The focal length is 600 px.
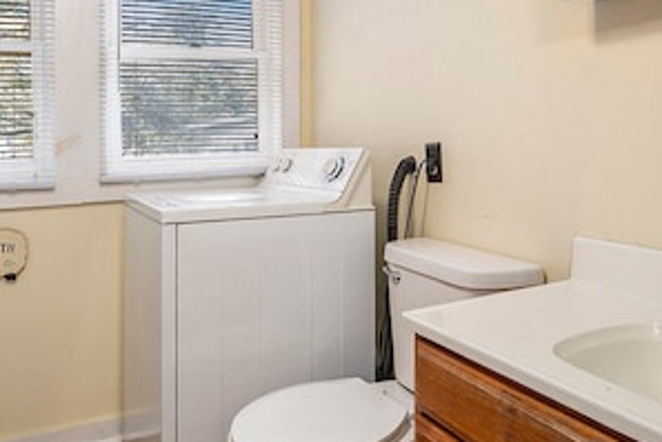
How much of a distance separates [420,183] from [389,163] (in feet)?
0.71

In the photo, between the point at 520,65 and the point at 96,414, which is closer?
the point at 520,65

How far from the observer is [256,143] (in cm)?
275

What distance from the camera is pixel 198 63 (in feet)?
8.50

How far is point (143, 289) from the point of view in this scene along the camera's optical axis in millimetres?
2102

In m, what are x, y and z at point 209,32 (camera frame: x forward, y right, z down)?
(2.59, -0.54, -0.85)

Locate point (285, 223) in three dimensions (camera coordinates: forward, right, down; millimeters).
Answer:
(1997, -150, -5)

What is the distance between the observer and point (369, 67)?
2333mm

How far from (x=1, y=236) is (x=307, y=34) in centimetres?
155

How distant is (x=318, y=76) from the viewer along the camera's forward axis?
2749 millimetres

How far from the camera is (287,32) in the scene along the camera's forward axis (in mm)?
2705

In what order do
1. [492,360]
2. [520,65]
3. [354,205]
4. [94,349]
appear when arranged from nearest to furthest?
[492,360], [520,65], [354,205], [94,349]

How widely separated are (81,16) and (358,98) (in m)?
1.16

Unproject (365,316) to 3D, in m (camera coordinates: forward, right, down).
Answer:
(2.19, 0.12, 0.32)

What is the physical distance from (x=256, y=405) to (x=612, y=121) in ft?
3.90

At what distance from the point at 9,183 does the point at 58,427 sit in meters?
0.98

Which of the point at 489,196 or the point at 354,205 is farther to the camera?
the point at 354,205

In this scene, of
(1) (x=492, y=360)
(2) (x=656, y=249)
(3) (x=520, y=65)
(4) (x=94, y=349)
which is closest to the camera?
(1) (x=492, y=360)

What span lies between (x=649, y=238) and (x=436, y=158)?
75 centimetres

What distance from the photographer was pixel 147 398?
209 cm

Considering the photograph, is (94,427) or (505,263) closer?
(505,263)

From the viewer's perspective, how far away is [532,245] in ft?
5.47

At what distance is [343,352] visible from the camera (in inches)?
84.7
